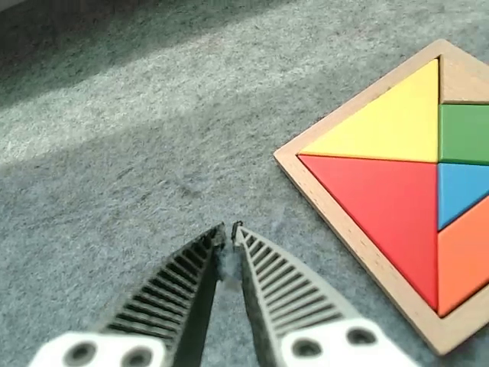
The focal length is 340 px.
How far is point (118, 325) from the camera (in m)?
0.082
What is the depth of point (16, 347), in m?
0.191
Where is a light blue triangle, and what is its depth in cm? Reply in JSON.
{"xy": [462, 183], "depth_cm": 15.8}
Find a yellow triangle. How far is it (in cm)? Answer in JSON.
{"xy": [396, 126], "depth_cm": 18.1}
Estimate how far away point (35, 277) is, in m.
0.209
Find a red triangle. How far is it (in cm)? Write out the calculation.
Pixel: (387, 196)
Edges: (366, 233), (437, 171)
Apparent span = √((437 - 366)² + (233 - 171)²) = 94 px
Physical span ≈ 4.5 cm
Distance = focal length × physical span / apparent span = 340 × 4.5 / 94 = 16.3 cm
